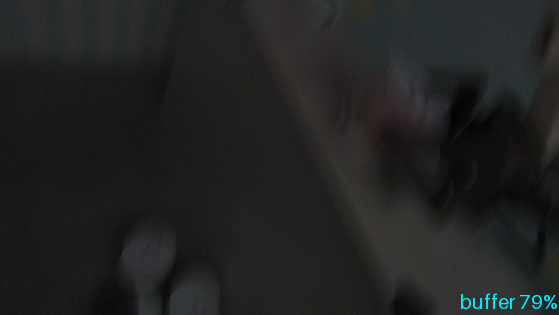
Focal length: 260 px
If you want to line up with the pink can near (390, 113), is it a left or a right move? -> right
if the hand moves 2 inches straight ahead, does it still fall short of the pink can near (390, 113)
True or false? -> true
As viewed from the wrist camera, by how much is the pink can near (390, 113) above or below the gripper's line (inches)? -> up by 0.8 inches
